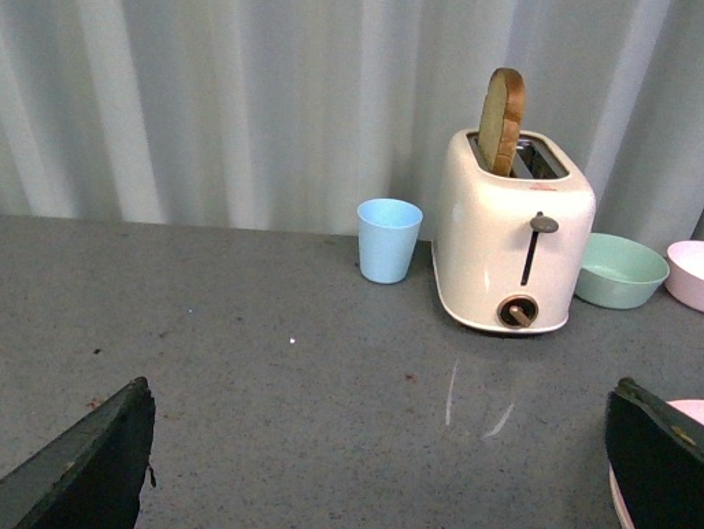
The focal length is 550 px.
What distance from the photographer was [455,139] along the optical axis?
2.130 ft

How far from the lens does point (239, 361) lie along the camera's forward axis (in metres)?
0.53

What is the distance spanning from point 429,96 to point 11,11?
516mm

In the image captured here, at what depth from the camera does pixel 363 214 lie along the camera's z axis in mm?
671

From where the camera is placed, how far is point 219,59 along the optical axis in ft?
2.18

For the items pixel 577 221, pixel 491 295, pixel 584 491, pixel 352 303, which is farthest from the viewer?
pixel 352 303

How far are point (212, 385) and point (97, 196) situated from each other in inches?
17.26

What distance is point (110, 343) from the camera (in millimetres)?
545

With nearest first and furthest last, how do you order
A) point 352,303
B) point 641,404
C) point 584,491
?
point 641,404 → point 584,491 → point 352,303

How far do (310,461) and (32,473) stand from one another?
38.0 centimetres

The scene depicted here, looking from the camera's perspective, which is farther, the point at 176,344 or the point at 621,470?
the point at 176,344

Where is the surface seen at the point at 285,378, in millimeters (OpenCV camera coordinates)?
(-63, 108, 510)

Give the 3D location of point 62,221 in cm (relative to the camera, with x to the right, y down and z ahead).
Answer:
(-42.9, -6.4, 79.0)

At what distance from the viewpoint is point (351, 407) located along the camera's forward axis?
482mm

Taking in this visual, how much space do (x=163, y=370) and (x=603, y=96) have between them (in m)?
0.59

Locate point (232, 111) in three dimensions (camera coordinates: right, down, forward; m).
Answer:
(-0.153, -0.195, 0.698)

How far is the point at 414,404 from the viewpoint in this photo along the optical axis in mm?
490

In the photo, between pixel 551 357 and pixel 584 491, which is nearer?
pixel 584 491

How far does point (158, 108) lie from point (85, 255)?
0.21 metres

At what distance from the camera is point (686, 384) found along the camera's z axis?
53.5 centimetres

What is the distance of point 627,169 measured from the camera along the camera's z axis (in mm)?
746

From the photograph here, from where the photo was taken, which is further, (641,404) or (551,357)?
(551,357)

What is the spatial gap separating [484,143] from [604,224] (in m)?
0.28
